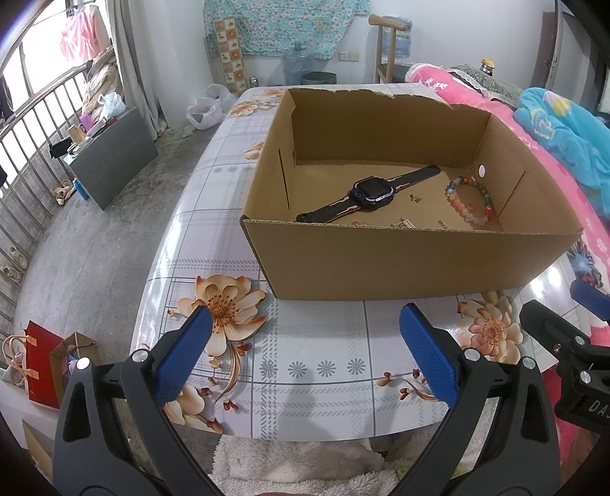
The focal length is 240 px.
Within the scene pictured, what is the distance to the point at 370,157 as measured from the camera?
0.317 metres

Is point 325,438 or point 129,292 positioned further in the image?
point 129,292

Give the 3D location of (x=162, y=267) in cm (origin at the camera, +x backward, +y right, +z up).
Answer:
(-23.6, -17.0, -2.9)

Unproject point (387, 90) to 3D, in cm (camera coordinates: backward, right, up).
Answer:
(-53.8, 22.9, 43.4)

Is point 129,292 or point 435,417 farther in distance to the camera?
point 129,292

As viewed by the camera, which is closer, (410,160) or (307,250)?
(307,250)

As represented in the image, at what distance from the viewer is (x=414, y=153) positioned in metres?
0.308

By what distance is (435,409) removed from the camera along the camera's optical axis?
14.0 centimetres

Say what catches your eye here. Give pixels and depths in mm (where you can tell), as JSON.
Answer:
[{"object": "table", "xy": [214, 214], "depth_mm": 279}, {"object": "fluffy white rug", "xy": [297, 466]}, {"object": "bead bracelet", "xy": [469, 208]}, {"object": "grey floor", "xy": [84, 237]}, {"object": "black smartwatch", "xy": [372, 197], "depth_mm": 259}, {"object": "open cardboard box", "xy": [400, 267], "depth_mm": 153}]

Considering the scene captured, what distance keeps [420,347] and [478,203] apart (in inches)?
11.26

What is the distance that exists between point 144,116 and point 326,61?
1.520 meters

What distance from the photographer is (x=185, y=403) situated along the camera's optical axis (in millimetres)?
150

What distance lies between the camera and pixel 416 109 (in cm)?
25.7

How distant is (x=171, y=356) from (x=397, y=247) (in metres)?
0.127

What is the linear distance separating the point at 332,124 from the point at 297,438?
1.137ft

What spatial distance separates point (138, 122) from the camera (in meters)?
1.012

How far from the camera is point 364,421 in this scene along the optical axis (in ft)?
0.473

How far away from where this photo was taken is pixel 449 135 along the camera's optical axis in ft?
0.917
